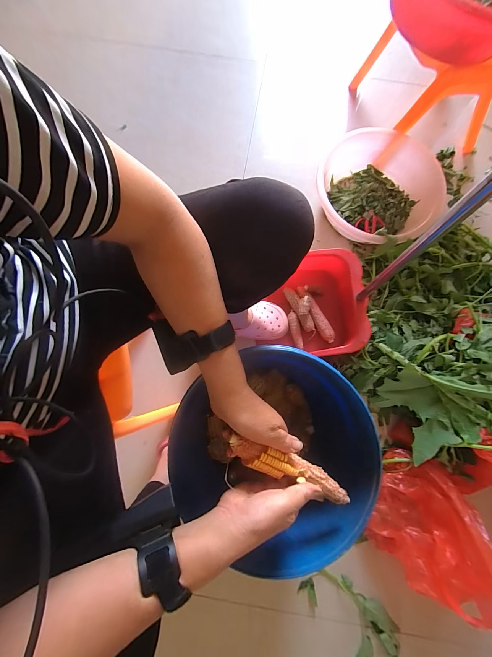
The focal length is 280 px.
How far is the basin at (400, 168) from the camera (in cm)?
82.5
